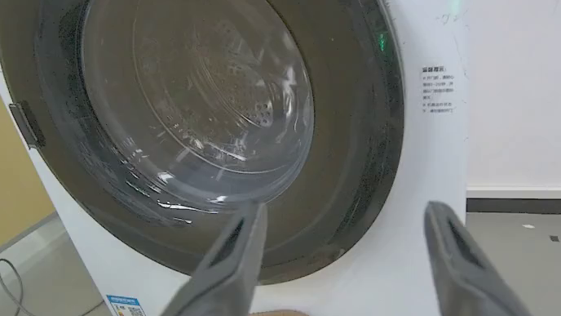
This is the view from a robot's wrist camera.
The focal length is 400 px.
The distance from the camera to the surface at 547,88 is 76.8 cm.
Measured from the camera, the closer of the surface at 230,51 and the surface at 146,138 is the surface at 230,51.
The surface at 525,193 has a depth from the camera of 86.8 cm.
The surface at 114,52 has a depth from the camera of 53.7 cm.
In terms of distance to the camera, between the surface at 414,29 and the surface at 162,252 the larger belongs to the surface at 162,252.
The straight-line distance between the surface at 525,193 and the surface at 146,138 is 81.9 cm.
